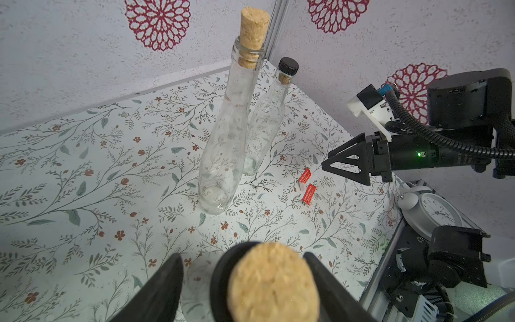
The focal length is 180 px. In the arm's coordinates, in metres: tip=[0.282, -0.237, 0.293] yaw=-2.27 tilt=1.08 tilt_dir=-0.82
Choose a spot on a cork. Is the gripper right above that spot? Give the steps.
Cork: at (254, 17)
Spot straight below the gripper: (245, 260)
Offset right in the image ≈ -0.003 m
Offset up in the image ≈ 0.142 m
Image right, in the arm's axes = (cos(yaw), sin(yaw)) = (cos(-2.27), sin(-2.27)) = (-0.644, -0.765)
Image up, in the arm's axes = (-sin(yaw), cos(yaw)) = (0.765, -0.644)
Move = offset right * image right + offset up * image up = -0.003 * (-0.644, -0.765) + 0.142 * (0.765, -0.644) = (0.111, -0.089) m
Goal = tip + move = (0.282, -0.237) + (0.111, -0.089) = (0.393, -0.326) m
Distance to move = sqrt(0.111^2 + (-0.089)^2) = 0.142 m
Lined up (within 0.02 m)? 0.142 >= 0.02, so no
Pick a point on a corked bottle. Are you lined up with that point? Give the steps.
Corked bottle: at (220, 170)
Spot straight below the gripper: (245, 260)
Offset right in the image ≈ -0.010 m
Offset up in the image ≈ 0.121 m
Image right, in the arm's axes = (cos(yaw), sin(yaw)) = (cos(-2.27), sin(-2.27)) = (-0.644, -0.765)
Image up, in the arm's axes = (-sin(yaw), cos(yaw)) = (0.765, -0.644)
Move = offset right * image right + offset up * image up = -0.010 * (-0.644, -0.765) + 0.121 * (0.765, -0.644) = (0.099, -0.070) m
Goal = tip + move = (0.282, -0.237) + (0.099, -0.070) = (0.381, -0.307) m
Distance to move = sqrt(0.099^2 + (-0.070)^2) = 0.121 m
Lined up (within 0.02 m)? 0.121 >= 0.02, so no
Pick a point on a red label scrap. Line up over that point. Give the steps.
Red label scrap: at (310, 192)
Spot straight below the gripper: (245, 260)
Offset right in the image ≈ 0.232 m
Offset up in the image ≈ 0.182 m
Image right, in the arm's axes = (cos(yaw), sin(yaw)) = (cos(-2.27), sin(-2.27)) = (-0.644, -0.765)
Image up, in the arm's axes = (-sin(yaw), cos(yaw)) = (0.765, -0.644)
Move = offset right * image right + offset up * image up = 0.232 * (-0.644, -0.765) + 0.182 * (0.765, -0.644) = (-0.010, -0.295) m
Goal = tip + move = (0.282, -0.237) + (-0.010, -0.295) = (0.272, -0.532) m
Distance to move = sqrt((-0.010)^2 + (-0.295)^2) = 0.295 m
Lined up before the move (within 0.02 m)? 0.295 >= 0.02, so no
